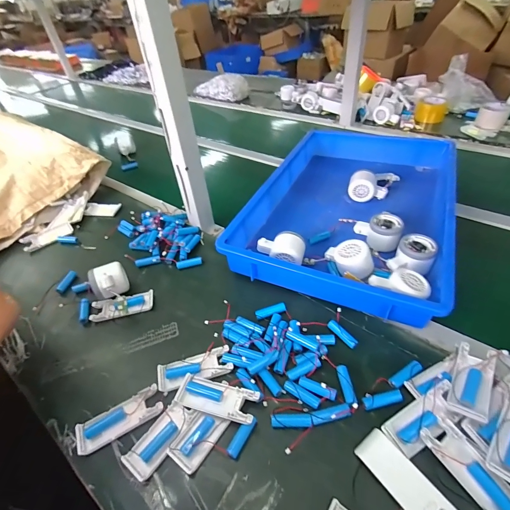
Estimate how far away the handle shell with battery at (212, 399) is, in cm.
40.5
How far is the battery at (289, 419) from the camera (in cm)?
38.6
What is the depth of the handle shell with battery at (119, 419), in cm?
40.0
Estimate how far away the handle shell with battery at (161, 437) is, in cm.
38.2
